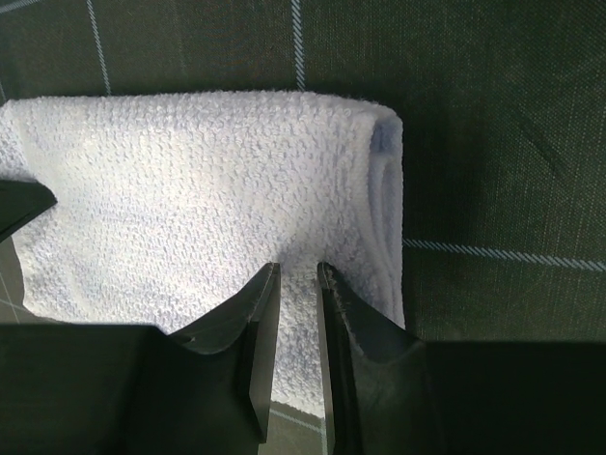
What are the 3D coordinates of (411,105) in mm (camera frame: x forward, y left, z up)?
(121, -35, 39)

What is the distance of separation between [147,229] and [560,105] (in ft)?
0.56

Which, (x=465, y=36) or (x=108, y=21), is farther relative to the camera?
(x=108, y=21)

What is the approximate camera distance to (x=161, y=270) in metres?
0.19

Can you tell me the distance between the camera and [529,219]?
0.12 meters

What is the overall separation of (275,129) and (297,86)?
22 mm

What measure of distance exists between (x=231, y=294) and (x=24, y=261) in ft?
0.53

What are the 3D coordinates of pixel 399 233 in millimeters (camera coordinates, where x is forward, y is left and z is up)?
(131, -33, -2)

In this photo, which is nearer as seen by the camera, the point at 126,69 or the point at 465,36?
the point at 465,36

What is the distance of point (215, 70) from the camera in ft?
0.51

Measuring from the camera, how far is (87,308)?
0.752ft

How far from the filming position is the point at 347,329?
0.08m

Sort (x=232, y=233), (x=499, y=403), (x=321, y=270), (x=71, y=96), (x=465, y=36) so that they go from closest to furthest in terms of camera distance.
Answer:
(x=499, y=403)
(x=465, y=36)
(x=321, y=270)
(x=232, y=233)
(x=71, y=96)

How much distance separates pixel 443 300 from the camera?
0.14m

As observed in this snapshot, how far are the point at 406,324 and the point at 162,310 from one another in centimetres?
12.2

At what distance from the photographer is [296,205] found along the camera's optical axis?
137mm

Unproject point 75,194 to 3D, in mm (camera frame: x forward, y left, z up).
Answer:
(203, 123, 18)

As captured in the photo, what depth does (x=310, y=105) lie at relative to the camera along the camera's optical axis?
124 millimetres

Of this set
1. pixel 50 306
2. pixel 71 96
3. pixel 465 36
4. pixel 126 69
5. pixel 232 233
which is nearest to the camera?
pixel 465 36

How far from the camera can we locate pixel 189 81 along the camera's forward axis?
163mm

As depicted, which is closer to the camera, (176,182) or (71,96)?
(176,182)

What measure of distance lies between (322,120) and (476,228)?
0.06m

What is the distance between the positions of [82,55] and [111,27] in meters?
0.03
